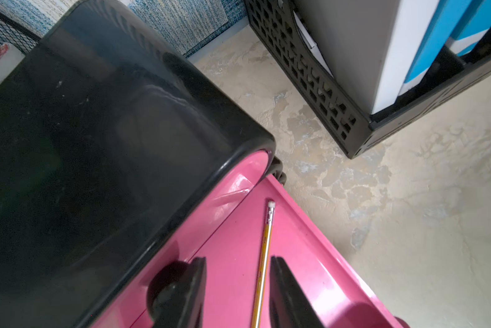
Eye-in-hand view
In the approach direction, what's the distance between the fingertips and the yellow pencil at pixel (261,275)?
A) 11.0 centimeters
B) 5.3 centimeters
Answer:
B)
How far do I need to slide sideways to line up with the yellow pencil at pixel (261,275)? [centimeters]
Answer:
right by 1.9 centimeters
